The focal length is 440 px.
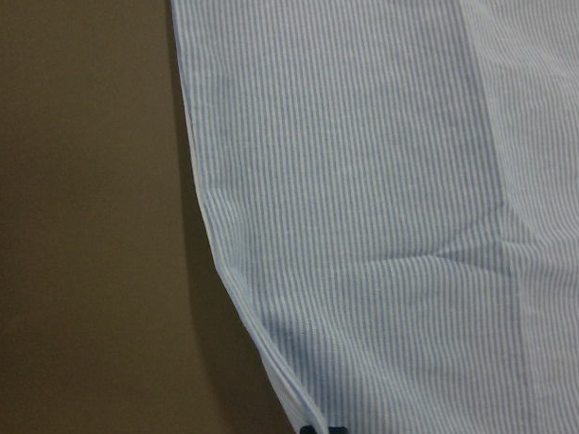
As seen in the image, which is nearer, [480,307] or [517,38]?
[480,307]

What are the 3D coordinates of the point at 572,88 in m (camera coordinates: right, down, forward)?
(0.138, -0.063, 0.212)

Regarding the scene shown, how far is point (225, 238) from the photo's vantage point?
0.181 meters

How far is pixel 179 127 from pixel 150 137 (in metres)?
0.012

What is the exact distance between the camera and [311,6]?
0.204 m

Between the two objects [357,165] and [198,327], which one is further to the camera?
[357,165]

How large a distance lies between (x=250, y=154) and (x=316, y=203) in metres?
0.035

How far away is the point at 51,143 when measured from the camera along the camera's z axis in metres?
0.179

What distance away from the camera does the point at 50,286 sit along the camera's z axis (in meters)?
0.170

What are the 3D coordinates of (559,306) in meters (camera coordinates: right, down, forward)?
(0.120, 0.040, 0.193)

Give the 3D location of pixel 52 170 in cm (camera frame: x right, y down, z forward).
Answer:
(-9.5, -1.9, 17.7)

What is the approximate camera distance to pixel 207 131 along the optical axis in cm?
18.8

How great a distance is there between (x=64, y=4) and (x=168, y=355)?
0.155 meters

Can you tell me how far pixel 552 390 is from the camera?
18.6 centimetres

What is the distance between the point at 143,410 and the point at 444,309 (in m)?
0.128

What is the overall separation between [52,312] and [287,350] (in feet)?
0.299

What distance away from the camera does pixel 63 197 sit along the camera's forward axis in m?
0.176

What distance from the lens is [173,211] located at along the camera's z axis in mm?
181

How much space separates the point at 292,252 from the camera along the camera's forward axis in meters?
0.183

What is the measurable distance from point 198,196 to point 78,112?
60 millimetres
